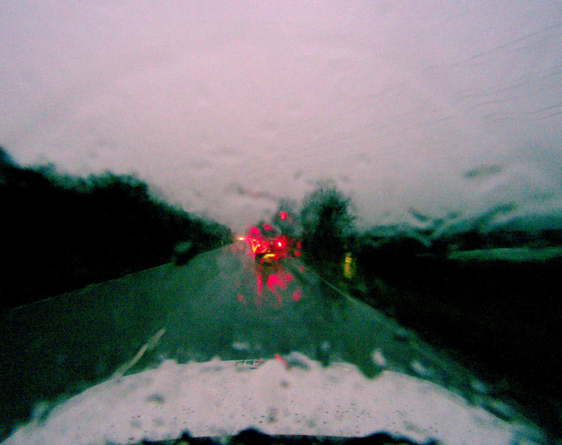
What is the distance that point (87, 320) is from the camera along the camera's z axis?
596 centimetres

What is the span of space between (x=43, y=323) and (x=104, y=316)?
1034 millimetres

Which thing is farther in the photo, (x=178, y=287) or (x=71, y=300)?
(x=178, y=287)

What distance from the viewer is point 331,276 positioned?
39.7ft

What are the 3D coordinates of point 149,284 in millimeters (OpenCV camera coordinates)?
(-4379, 2051, 10700)

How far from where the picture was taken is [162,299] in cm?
815

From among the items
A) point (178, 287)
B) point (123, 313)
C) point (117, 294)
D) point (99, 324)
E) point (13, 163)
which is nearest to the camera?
point (99, 324)

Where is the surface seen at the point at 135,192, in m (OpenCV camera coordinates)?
(-12.27, -2.47, 27.19)

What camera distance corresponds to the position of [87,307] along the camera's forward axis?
277 inches

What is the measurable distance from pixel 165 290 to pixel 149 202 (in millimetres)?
23310

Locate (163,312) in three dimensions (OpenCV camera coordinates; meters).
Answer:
(-2.38, 1.82, 6.48)

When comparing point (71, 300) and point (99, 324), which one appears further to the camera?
point (71, 300)

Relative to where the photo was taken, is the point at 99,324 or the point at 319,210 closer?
the point at 99,324

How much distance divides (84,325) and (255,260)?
12.3m

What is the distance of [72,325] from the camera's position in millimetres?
5668

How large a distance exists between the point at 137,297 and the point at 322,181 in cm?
3217

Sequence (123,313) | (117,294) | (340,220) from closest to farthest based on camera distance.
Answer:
(123,313), (117,294), (340,220)

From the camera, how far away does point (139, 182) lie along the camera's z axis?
27635 millimetres

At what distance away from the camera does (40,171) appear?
48.5 feet

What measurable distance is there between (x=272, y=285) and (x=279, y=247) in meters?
2.06

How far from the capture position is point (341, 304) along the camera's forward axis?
11.5 m

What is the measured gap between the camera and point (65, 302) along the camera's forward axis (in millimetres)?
7702

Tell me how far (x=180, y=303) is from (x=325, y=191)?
3205cm
